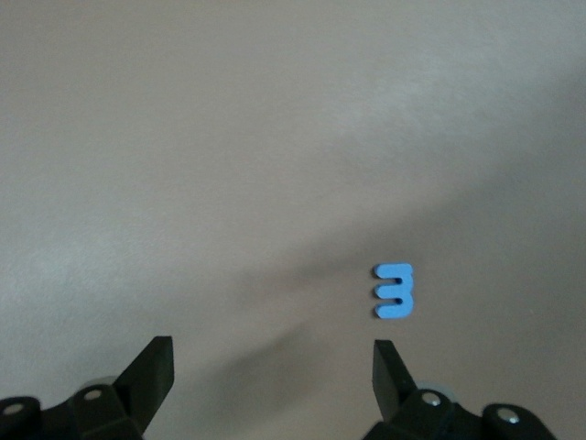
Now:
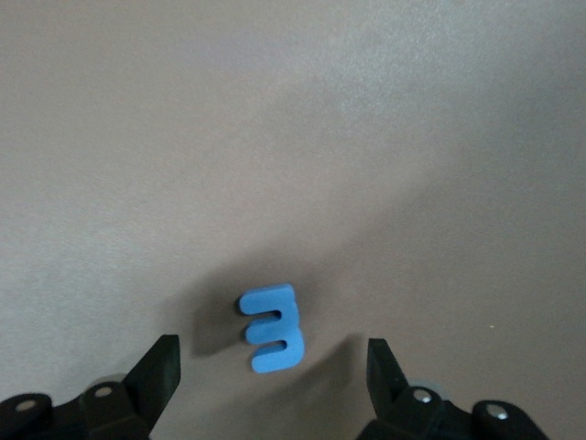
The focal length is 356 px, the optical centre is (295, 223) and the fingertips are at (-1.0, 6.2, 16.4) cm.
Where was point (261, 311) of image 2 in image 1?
[389, 277]
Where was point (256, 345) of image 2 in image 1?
[382, 299]
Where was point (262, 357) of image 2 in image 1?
[384, 308]
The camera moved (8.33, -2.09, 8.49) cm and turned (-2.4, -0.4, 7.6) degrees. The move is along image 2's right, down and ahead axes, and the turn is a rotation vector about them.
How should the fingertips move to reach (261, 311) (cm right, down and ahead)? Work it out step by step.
Same point in image 1: (389, 277)
Lens distortion: small
Without the rotation = (389, 277) rotated by (2.4, 0.4, -7.6) degrees = (397, 249)
Parallax in x = 397 − 261 = 136 px
Pixels from centre = 397 − 295 = 102 px
Depth = (focal length × move right − pixels from centre × move ahead) ÷ parallax = (356 × 8.33 − 102 × 8.49) ÷ 136 = (2965.48 − 865.98) ÷ 136 = 2099.5 ÷ 136 = 15.4 cm
Right of the camera = (x − centre x) × depth ÷ focal length = (261 − 295) × 15.4 ÷ 356 = -1.5 cm
Down from the camera = (y − centre y) × depth ÷ focal length = (311 − 223) × 15.4 ÷ 356 = 3.8 cm
From the fingertips = (right, down, depth) − fingertips = (-1.5, 3.8, 15.4) − (-1.0, 6.2, 16.4) = (-0.5, -2.4, -1.0) cm
Between the fingers? no
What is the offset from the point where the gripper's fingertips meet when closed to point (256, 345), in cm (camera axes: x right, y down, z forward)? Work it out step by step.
Same point in image 1: (382, 299)
Lens distortion: small
Without the rotation = (382, 299) rotated by (2.4, 0.4, -7.6) degrees = (392, 271)
Parallax in x = 392 − 256 = 136 px
Pixels from centre = 392 − 295 = 97 px
Depth = (focal length × move right − pixels from centre × move ahead) ÷ parallax = (356 × 8.33 − 97 × 8.49) ÷ 136 = (2965.48 − 823.53) ÷ 136 = 2141.95 ÷ 136 = 15.7 cm
Right of the camera = (x − centre x) × depth ÷ focal length = (256 − 295) × 15.7 ÷ 356 = -1.7 cm
Down from the camera = (y − centre y) × depth ÷ focal length = (345 − 223) × 15.7 ÷ 356 = 5.4 cm
From the fingertips = (right, down, depth) − fingertips = (-1.7, 5.4, 15.7) − (-1.0, 6.2, 16.4) = (-0.7, -0.8, -0.7) cm
Between the fingers? yes
